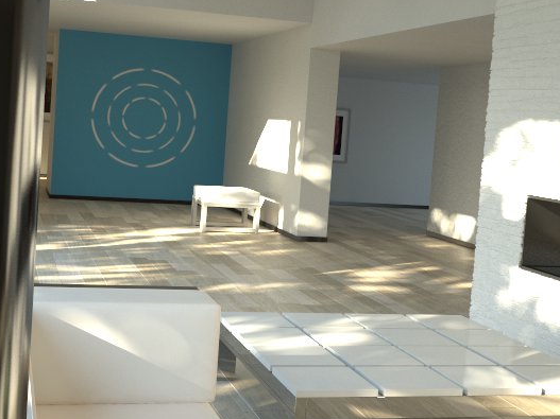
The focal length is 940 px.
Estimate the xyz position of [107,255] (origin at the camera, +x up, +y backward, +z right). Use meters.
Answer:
(-0.37, -7.72, -1.41)

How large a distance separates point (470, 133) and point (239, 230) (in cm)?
269

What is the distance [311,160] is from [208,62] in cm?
364

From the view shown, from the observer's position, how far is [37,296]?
2.57 m

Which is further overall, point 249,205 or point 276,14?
point 249,205

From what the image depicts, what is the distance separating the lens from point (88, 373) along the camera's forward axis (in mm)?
2558

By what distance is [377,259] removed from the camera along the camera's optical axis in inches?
341

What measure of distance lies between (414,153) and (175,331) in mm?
12410

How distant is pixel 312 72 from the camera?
941 cm

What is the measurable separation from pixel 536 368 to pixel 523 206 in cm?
170

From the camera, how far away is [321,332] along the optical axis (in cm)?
399

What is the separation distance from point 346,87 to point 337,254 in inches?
235

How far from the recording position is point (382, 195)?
14.7 m

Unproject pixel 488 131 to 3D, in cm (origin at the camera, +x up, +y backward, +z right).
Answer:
(47, -558, 123)

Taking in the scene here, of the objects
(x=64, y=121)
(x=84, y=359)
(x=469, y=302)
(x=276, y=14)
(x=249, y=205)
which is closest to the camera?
(x=84, y=359)

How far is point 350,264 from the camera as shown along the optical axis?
26.9 ft

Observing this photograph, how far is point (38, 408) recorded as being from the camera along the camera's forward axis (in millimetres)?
2503

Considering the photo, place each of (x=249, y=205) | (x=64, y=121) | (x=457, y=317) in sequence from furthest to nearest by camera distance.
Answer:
(x=64, y=121), (x=249, y=205), (x=457, y=317)

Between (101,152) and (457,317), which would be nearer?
(457,317)

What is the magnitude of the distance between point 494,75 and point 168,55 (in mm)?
7520

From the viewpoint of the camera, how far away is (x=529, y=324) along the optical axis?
16.7 feet

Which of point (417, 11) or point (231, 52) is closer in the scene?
point (417, 11)

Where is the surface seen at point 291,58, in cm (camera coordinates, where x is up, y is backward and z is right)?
(161, -998, 12)
